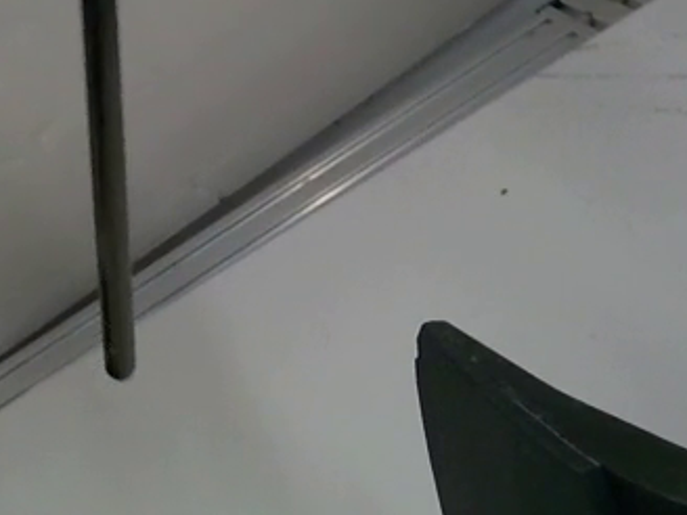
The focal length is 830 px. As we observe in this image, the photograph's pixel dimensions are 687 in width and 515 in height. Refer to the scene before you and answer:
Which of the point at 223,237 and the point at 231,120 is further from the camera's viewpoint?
the point at 231,120

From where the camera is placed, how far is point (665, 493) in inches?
3.03

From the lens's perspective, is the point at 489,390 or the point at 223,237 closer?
the point at 489,390

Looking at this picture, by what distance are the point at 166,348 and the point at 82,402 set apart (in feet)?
0.230

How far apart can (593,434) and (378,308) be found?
1.402 ft

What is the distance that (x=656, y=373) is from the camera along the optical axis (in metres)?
0.436

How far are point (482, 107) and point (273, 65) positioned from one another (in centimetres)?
17.7

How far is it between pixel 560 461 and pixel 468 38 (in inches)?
27.08

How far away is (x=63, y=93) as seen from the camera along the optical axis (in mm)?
600

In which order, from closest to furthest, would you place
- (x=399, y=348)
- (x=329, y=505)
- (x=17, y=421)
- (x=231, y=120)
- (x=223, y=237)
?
(x=329, y=505), (x=399, y=348), (x=17, y=421), (x=223, y=237), (x=231, y=120)

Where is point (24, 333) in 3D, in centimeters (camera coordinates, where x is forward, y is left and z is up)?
(71.3, 28.6, -6.9)

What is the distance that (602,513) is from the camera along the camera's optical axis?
7.9 cm

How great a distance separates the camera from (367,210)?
0.581 m

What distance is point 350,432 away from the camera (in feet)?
1.553

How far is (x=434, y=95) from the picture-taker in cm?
65.9

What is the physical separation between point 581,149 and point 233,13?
0.905 ft

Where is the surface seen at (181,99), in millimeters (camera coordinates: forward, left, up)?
(651, 131, 127)

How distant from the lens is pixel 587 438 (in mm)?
95

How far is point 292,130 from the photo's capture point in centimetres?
72.4

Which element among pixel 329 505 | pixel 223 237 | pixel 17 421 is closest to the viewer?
pixel 329 505

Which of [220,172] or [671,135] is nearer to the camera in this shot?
[671,135]

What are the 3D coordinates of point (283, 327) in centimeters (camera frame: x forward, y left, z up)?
(54.0, 4.0, -4.5)

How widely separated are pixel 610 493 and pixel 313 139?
0.674 metres
